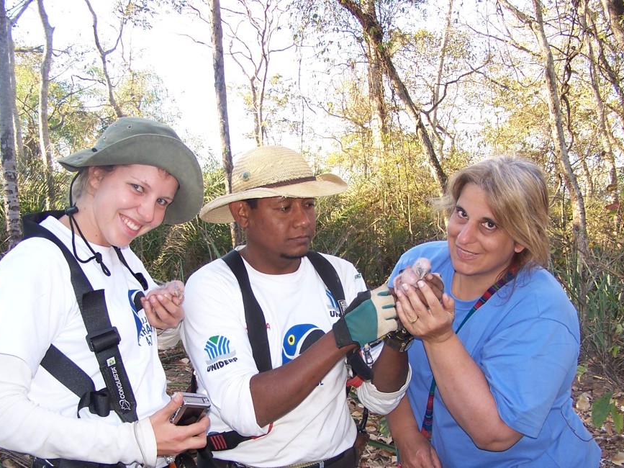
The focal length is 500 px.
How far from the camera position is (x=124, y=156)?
1.86 metres

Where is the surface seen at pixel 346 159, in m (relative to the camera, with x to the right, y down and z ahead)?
(0.89, -1.92, 12.95)

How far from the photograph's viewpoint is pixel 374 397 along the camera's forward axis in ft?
7.00

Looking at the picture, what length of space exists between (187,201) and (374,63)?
821 centimetres

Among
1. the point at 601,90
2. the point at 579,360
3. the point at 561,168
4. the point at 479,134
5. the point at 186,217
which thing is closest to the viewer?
the point at 186,217

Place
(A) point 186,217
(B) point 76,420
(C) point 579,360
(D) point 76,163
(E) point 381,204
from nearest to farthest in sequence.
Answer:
(B) point 76,420, (D) point 76,163, (A) point 186,217, (C) point 579,360, (E) point 381,204

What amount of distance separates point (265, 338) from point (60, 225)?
0.87m

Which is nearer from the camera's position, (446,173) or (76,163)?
(76,163)

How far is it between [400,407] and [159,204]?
1.43m

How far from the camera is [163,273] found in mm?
6494

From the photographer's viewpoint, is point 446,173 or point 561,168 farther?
point 446,173

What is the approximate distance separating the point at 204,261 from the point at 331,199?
2992mm

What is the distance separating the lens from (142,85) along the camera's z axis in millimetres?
33255

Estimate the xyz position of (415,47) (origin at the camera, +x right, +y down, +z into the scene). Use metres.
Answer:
(3.18, -5.71, 15.49)

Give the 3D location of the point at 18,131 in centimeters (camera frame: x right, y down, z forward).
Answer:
(-1015, -355, 1714)

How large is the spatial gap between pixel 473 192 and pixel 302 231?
77cm

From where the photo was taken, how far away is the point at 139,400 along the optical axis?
1731 millimetres

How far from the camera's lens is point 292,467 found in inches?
77.2

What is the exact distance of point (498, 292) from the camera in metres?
2.14

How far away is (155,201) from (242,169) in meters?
0.56

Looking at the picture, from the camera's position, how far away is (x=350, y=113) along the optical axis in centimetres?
1246

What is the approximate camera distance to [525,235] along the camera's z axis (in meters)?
2.10

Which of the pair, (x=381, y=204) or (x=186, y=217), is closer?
(x=186, y=217)
